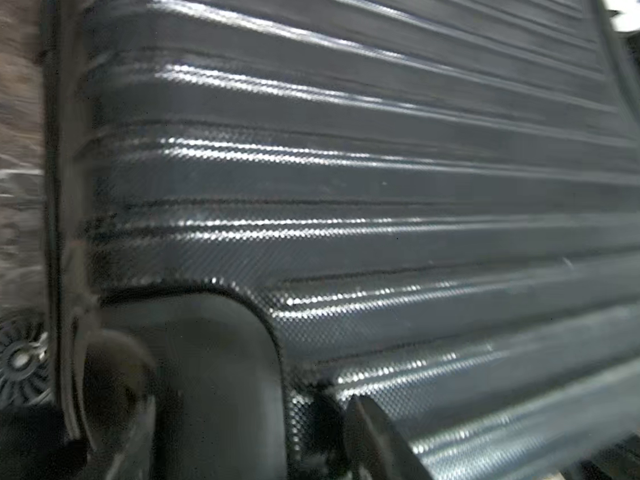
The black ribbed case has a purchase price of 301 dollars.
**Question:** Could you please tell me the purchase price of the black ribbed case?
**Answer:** The purchase price of the black ribbed case is 301 dollars.

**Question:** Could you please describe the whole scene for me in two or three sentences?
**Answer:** A large black, ribbed case that looks like a hard-shell suitcase fills most of the view, with light glinting off its textured ridges. A smooth, rounded corner piece sits at the lower left, near dark gripper fingers at the bottom edge. A brownish, mottled surface runs along the left side, and the picture is somewhat blurry.

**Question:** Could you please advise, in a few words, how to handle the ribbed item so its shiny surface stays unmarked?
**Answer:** Grip gently and avoid scraping it.

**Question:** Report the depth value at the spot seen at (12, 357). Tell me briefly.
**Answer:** Approximately 21.7cm.

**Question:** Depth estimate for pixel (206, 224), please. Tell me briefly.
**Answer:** About 9.8cm from the camera.

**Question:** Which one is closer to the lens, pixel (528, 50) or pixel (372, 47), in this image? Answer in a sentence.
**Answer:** Pretty sure it's pixel (372, 47).

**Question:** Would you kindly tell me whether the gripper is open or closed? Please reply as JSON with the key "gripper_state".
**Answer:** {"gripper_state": "open"}

